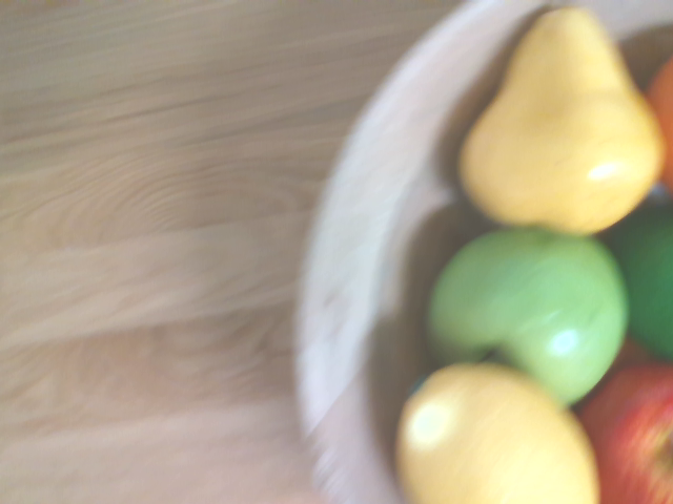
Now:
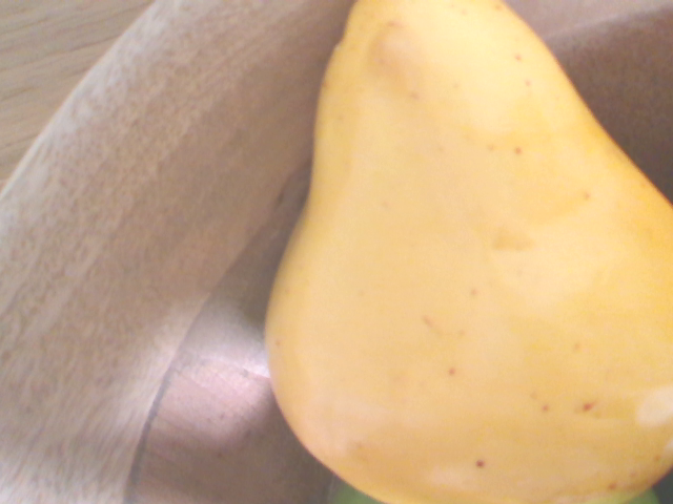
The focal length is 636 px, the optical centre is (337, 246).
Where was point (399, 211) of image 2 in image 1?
[545, 83]
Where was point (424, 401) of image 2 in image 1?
[553, 157]
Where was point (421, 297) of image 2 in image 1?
[553, 116]
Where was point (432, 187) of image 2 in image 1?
[559, 74]
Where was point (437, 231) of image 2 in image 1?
[560, 90]
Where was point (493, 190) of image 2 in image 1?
[582, 75]
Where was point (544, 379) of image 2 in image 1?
[602, 145]
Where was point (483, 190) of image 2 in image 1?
[578, 75]
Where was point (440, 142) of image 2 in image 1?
[562, 57]
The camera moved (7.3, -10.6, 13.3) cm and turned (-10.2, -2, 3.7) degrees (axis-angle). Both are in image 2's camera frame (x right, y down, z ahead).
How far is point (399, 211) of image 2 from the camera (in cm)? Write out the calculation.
Same point in image 1: (545, 83)
Lens distortion: small
Corrected for the turn = (545, 83) rotated by (10.2, 2, -3.7) degrees = (569, -63)
Disparity in y = -63 - 211 = -274 px
Pixels from centre = -63 - 246 = -309 px
Depth = (focal length * move down - pixels from centre * move ahead) / disparity = (636 * (-10.6) - (-309) * 13.3) / (-274) = (-6741.6 - (-4109.7)) / (-274) = -2631.9 / (-274) = 9.6 cm
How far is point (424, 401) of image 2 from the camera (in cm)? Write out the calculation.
Same point in image 1: (553, 157)
Lens distortion: small
Corrected for the turn = (553, 157) rotated by (10.2, 2, -3.7) degrees = (578, 20)
Disparity in y = 20 - 401 = -381 px
Pixels from centre = 20 - 246 = -226 px
Depth = (focal length * move down - pixels from centre * move ahead) / disparity = (636 * (-10.6) - (-226) * 13.3) / (-381) = (-6741.6 - (-3005.8)) / (-381) = -3735.8 / (-381) = 9.8 cm
